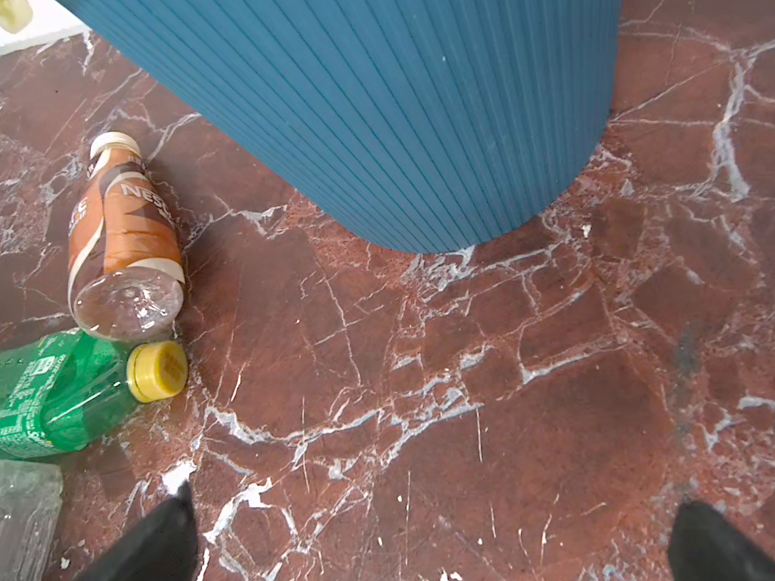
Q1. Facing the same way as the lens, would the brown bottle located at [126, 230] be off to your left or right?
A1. left

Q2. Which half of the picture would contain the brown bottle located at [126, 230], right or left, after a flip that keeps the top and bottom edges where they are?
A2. right

